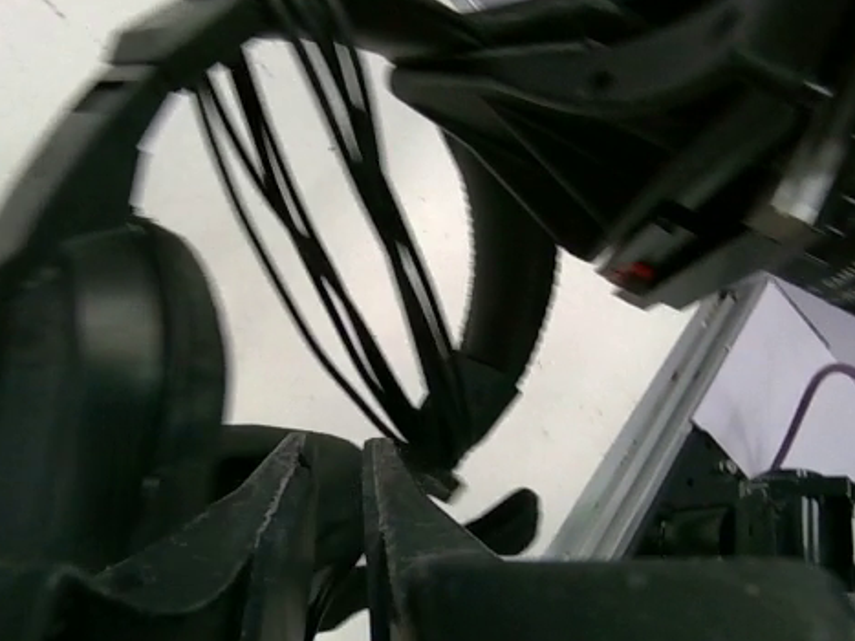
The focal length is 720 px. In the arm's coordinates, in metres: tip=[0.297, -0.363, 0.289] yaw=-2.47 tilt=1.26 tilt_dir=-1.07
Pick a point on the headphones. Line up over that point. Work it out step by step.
Headphones: at (79, 433)
Going straight down, the gripper lands at: (126, 550)
Offset right in the image ≈ -0.050 m
Offset up in the image ≈ -0.001 m
Image right, in the arm's axes = (cos(yaw), sin(yaw)) = (cos(-2.47), sin(-2.47)) = (-0.783, -0.622)
Image up, in the arm's axes = (-sin(yaw), cos(yaw)) = (0.622, -0.783)
Move = offset right × image right + offset up × image up = -0.050 × (-0.783, -0.622) + (-0.001) × (0.622, -0.783) = (0.039, 0.032) m
New position = tip + move = (0.297, -0.363) + (0.039, 0.032) = (0.336, -0.331) m
Length of the move = √(0.039² + 0.032²) = 0.050 m
Already lined up (within 0.02 m)? 0.050 ≥ 0.02, so no
